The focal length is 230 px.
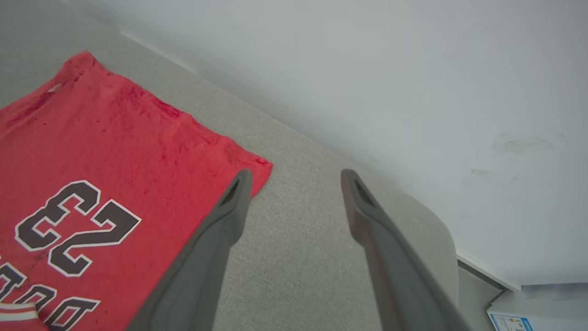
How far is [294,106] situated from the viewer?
544 millimetres

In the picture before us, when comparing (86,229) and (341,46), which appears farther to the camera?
(341,46)

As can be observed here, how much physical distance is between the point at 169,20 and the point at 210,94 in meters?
0.300

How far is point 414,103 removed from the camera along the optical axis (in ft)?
1.349

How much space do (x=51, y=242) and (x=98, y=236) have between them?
0.043 m

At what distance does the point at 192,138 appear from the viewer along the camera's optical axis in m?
0.315

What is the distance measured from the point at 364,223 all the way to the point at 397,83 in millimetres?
394

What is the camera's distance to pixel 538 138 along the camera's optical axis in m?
0.355

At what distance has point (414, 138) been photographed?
1.531 ft

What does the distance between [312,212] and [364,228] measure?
0.244 meters

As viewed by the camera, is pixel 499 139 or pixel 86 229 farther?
pixel 499 139

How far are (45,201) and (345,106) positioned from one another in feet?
1.602

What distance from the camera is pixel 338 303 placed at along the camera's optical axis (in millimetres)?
275

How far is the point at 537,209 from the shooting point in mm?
455

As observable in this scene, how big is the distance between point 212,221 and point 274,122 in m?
0.323

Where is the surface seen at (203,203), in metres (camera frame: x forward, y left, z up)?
(0.277, 0.111, -0.050)

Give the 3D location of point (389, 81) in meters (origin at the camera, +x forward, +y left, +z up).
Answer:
(0.401, -0.176, 0.148)

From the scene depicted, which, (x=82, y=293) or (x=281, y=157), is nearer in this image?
(x=82, y=293)

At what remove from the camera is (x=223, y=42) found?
0.494 metres

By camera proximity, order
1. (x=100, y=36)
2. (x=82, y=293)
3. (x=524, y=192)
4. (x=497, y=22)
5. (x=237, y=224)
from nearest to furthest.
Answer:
(x=237, y=224) < (x=82, y=293) < (x=497, y=22) < (x=100, y=36) < (x=524, y=192)

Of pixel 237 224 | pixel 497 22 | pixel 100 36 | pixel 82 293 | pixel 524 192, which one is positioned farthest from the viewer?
pixel 524 192

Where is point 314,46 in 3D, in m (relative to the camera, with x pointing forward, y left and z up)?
(0.413, -0.041, 0.218)

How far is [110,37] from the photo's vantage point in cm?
37.1
